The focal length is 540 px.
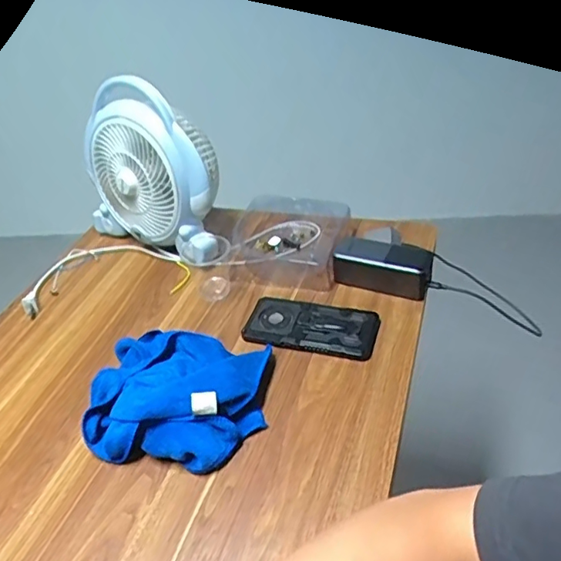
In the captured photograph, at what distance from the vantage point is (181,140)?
78.8 cm

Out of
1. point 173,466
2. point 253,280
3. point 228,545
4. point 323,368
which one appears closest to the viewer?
point 228,545

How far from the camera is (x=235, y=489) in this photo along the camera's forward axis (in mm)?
533

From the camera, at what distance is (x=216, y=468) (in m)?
0.55

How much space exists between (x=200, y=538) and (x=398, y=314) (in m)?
0.37

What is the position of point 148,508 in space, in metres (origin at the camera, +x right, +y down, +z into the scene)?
(-0.130, 0.226, 0.531)

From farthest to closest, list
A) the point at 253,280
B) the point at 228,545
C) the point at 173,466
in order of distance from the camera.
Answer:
the point at 253,280 > the point at 173,466 > the point at 228,545

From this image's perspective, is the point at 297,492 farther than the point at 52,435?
No

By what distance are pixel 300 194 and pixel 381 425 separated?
19.02 inches

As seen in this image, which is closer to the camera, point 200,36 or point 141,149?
point 141,149

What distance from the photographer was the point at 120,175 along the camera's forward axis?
33.71 inches

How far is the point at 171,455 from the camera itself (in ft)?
1.80

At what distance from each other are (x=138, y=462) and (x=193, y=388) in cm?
9.8

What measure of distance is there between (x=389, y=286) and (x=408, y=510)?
0.45 meters

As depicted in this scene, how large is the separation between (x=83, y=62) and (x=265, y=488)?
66.70 inches

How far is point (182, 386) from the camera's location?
57.8cm

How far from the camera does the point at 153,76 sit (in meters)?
1.58

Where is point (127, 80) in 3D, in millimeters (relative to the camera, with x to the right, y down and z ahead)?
(-234, -305, 821)

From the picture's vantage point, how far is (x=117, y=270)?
2.910 feet

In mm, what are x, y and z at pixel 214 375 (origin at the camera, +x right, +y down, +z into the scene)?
(-72, 104, 589)

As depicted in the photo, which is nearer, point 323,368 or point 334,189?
point 323,368

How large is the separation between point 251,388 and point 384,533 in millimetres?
313

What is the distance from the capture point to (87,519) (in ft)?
1.73
